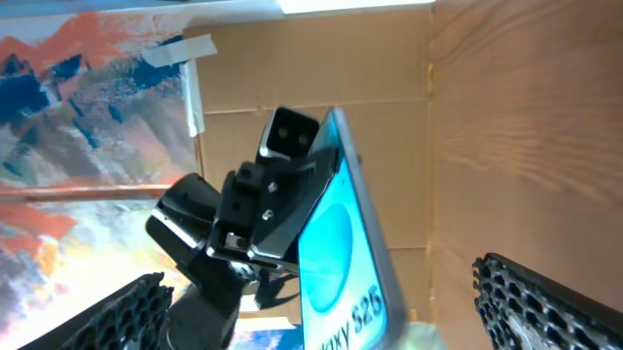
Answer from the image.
Give the end-effector-frame move to the phone @ (353, 314), all three parts. Report lengths in centimeters. Positive means right and down and forward.
(1.6, 2.2, 1.0)
